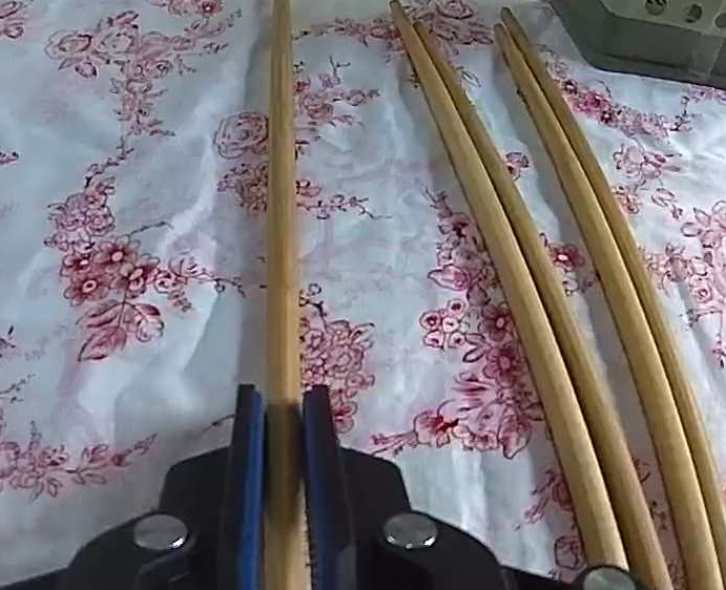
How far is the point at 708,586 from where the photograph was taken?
116mm

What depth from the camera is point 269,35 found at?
0.689 ft

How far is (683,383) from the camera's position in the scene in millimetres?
146

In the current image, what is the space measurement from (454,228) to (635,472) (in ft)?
0.255

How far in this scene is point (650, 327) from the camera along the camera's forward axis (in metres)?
0.154

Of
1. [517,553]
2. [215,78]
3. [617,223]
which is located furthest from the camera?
[215,78]

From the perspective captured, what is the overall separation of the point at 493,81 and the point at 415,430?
5.22 inches

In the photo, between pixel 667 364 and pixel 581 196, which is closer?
pixel 667 364

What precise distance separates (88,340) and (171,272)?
2.6 cm

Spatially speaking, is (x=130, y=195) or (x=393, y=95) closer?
(x=130, y=195)

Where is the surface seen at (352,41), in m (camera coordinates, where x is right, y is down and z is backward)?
(-0.002, -0.088, -0.214)

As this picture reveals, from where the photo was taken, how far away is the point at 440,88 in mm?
194

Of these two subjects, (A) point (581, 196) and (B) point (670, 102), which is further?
(B) point (670, 102)

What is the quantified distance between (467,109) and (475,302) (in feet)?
0.227

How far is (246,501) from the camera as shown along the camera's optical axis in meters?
0.085

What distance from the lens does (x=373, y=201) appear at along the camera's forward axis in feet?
0.560

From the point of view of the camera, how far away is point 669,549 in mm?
125

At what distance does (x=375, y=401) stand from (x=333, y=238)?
0.045 m

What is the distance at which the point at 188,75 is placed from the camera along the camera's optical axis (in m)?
0.193

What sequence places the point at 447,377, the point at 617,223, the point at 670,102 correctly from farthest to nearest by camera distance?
the point at 670,102 > the point at 617,223 > the point at 447,377

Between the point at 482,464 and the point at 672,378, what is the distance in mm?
56

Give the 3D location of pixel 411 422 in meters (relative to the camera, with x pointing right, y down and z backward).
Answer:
(0.011, 0.027, -0.136)

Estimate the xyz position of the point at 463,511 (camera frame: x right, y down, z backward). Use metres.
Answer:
(0.021, 0.044, -0.125)
